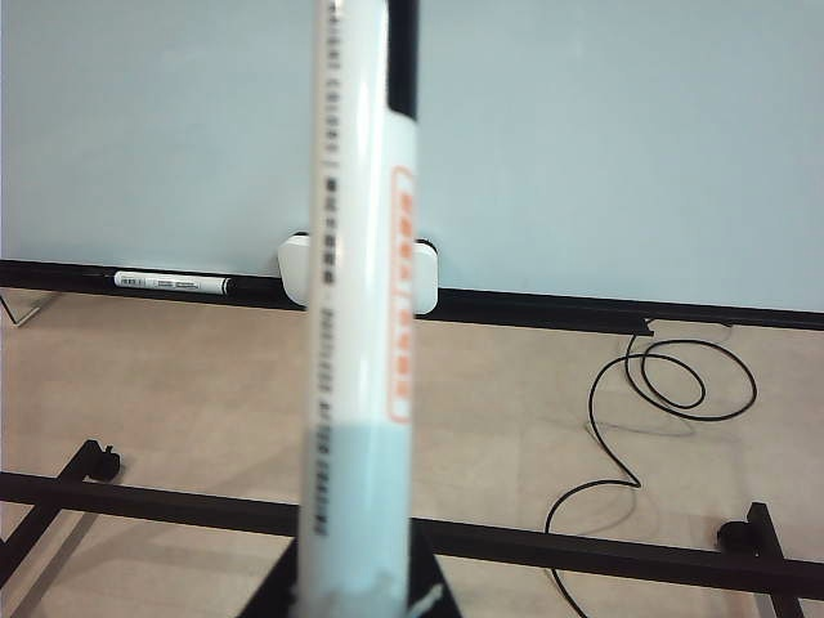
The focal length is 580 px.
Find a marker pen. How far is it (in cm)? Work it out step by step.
Pixel: (363, 296)
Edge pixels: (308, 308), (413, 309)
Size in the image = √((413 - 308)² + (309 - 308)²) = 105 px
Real size ≈ 1.4 cm
Depth = focal length · real size / size in the image = 580 · 1.4 / 105 = 7.7 cm
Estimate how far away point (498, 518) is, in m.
1.055
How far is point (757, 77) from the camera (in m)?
0.355
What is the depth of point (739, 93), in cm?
36.2
